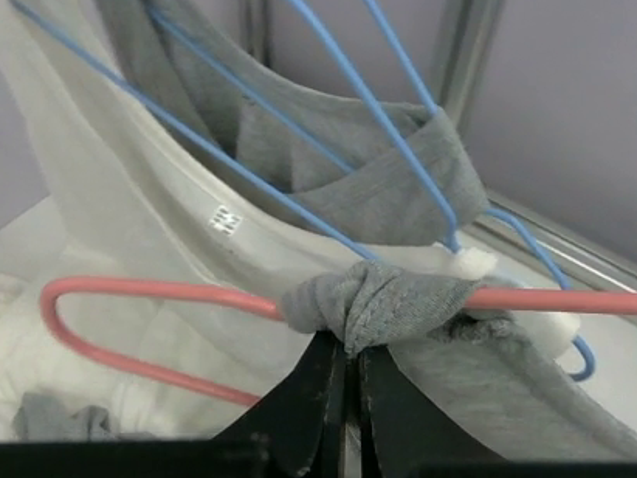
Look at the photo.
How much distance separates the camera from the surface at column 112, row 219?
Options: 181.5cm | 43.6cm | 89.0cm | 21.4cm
43.6cm
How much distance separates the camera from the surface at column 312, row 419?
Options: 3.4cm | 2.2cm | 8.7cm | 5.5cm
8.7cm
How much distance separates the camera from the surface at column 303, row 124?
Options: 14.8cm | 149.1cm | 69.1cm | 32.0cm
32.0cm
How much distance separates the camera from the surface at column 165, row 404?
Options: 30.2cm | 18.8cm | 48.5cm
48.5cm
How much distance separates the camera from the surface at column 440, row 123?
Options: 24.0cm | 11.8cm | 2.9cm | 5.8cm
24.0cm
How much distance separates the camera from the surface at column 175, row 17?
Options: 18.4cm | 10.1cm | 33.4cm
33.4cm
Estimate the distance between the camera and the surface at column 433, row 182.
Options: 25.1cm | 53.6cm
25.1cm
